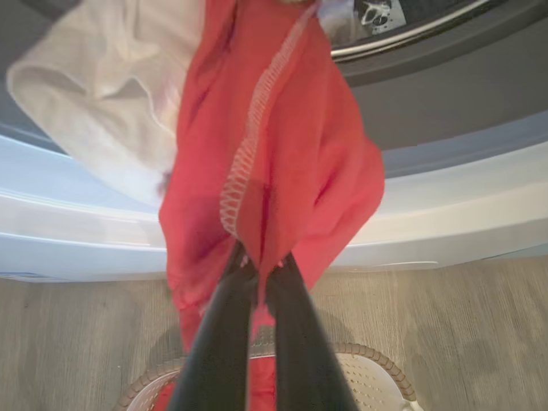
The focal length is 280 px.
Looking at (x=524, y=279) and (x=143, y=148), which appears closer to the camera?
(x=143, y=148)

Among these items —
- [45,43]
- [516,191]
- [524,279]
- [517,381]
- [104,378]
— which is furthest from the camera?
[524,279]

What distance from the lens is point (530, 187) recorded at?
16.4 centimetres

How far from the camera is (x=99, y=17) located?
0.12m

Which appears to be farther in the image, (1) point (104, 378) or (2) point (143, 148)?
(1) point (104, 378)

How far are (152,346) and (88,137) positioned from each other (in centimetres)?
38.1

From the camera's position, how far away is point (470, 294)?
0.52m

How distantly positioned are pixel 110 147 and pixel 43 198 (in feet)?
0.26

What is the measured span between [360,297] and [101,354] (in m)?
0.40

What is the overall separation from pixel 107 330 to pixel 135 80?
41.0 cm

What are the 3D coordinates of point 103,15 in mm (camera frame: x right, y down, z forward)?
(-75, -84, 118)

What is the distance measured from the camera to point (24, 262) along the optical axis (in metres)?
0.26

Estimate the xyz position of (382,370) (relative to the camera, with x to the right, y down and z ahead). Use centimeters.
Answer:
(11.1, 16.9, 29.2)

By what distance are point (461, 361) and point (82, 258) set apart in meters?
0.57

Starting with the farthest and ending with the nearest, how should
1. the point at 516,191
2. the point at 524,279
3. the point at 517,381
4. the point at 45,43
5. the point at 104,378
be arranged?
the point at 524,279 → the point at 517,381 → the point at 104,378 → the point at 516,191 → the point at 45,43

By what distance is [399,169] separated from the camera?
15.2cm

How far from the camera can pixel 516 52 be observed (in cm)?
12.0

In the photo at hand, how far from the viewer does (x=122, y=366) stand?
0.39 metres

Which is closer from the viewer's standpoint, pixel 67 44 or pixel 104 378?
pixel 67 44

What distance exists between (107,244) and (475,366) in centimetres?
58.3

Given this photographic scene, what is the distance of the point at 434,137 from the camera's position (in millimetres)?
137

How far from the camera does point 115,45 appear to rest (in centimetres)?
12.0

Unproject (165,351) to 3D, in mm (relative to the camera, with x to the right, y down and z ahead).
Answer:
(-158, 213, 411)
